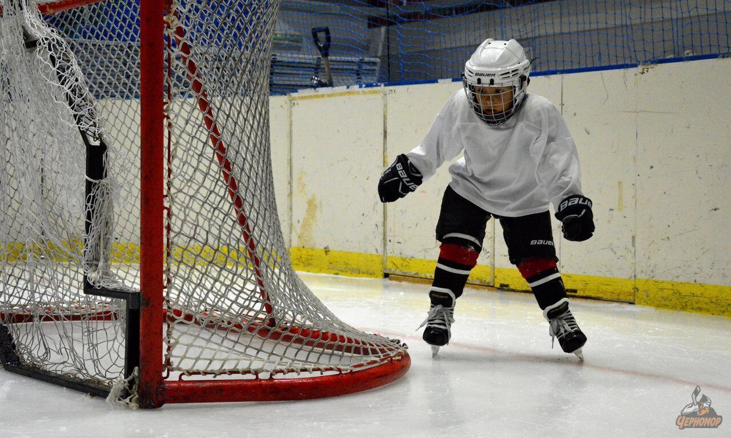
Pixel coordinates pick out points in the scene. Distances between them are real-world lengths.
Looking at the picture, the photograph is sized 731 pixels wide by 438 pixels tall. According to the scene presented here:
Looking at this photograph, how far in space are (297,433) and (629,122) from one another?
9.47 ft

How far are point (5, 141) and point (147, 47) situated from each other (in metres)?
0.87

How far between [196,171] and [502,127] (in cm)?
113

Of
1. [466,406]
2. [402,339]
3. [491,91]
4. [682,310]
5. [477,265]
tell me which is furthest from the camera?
[477,265]

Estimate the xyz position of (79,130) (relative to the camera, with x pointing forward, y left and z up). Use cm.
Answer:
(214, 80, 25)

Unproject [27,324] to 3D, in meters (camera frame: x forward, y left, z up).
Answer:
(2.50, 1.11, -0.35)

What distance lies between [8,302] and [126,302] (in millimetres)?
822

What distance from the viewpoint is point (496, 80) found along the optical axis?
2.48 m

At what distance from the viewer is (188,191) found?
2064mm

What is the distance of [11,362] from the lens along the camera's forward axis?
2.36 m

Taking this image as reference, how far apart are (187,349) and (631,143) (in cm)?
280

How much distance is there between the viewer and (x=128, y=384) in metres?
1.94

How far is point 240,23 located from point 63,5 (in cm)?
67

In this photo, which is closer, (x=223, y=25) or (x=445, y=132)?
(x=223, y=25)

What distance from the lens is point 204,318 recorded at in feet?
7.04

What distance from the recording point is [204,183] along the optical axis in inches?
80.0

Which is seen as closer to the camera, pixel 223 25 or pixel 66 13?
pixel 223 25

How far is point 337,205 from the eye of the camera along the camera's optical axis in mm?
5238

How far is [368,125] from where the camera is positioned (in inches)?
199

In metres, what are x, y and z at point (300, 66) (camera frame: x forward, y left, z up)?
(6.45, 0.55, 1.29)

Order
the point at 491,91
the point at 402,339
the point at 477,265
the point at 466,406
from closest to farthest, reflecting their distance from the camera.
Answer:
1. the point at 466,406
2. the point at 491,91
3. the point at 402,339
4. the point at 477,265

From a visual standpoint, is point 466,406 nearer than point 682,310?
Yes

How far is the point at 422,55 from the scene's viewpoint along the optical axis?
23.0 ft
